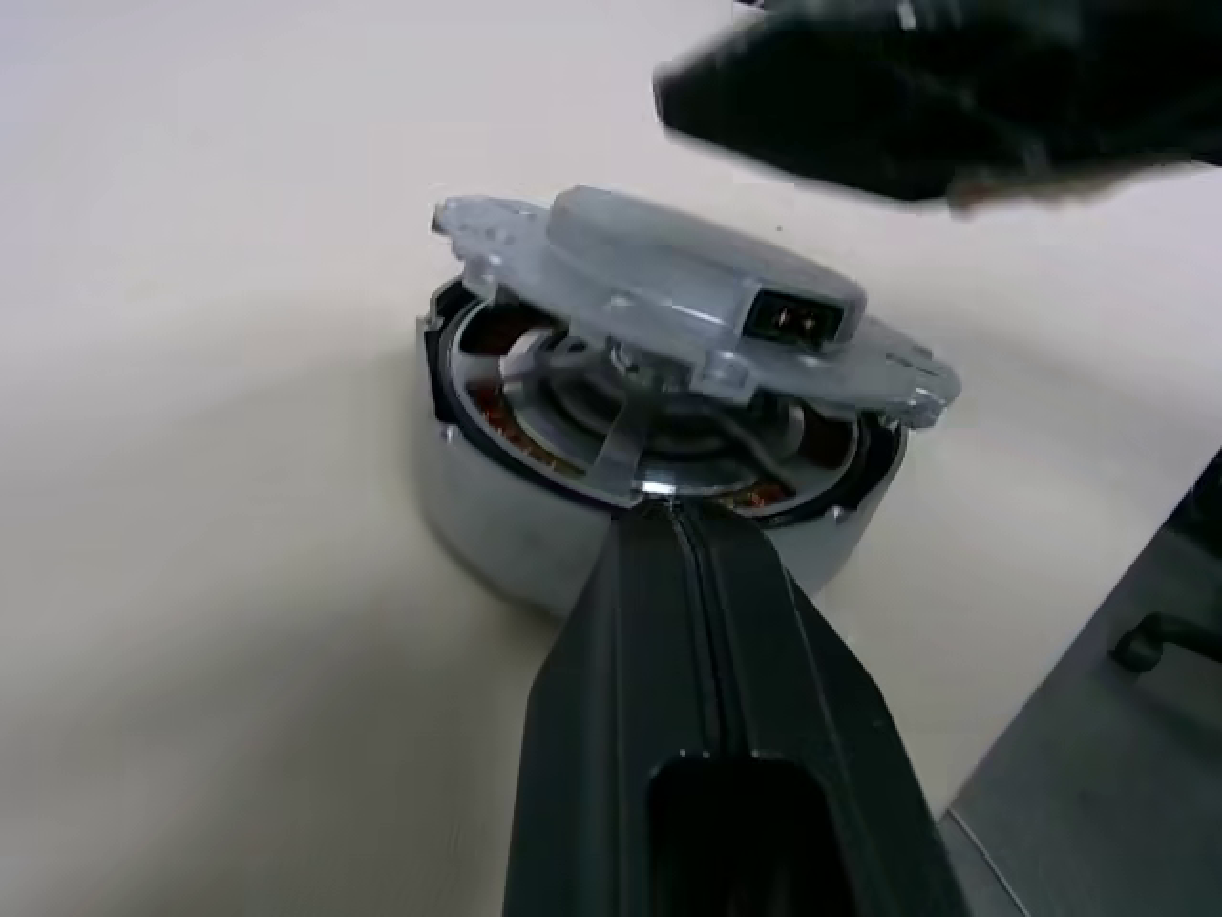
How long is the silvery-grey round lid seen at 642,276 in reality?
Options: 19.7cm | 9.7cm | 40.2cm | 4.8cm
9.7cm
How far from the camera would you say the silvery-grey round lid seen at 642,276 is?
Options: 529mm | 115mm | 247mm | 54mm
115mm
